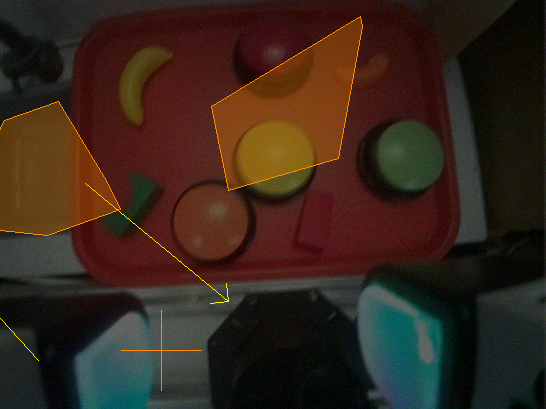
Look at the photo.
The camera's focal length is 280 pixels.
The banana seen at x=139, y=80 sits 28.9 centimetres from the camera.
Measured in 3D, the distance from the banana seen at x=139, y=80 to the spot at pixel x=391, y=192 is 28.7 centimetres.
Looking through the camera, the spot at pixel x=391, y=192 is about 28.5 centimetres away.
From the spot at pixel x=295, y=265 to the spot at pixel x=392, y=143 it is 15.6 centimetres.
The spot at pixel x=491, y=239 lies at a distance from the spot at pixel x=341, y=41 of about 28.6 centimetres.
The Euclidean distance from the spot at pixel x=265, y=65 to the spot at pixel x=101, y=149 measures 19.6 centimetres.
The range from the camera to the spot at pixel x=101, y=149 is 30.0 centimetres.
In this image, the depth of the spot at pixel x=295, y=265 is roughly 28.5 centimetres.
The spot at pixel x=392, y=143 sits 27.5 centimetres from the camera.
